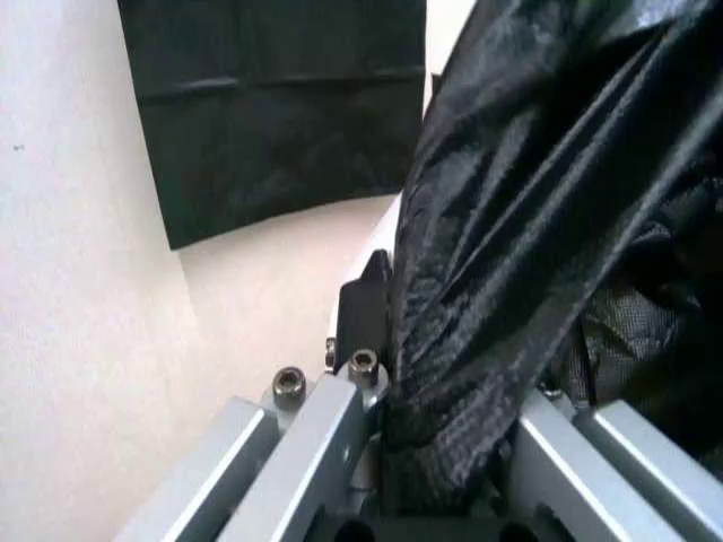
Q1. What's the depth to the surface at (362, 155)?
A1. 44.9 cm

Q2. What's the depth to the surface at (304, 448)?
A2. 7.1 cm

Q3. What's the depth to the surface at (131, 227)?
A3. 39.3 cm

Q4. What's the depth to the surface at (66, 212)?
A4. 36.2 cm

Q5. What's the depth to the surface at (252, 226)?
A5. 45.1 cm

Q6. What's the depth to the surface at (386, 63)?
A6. 41.9 cm

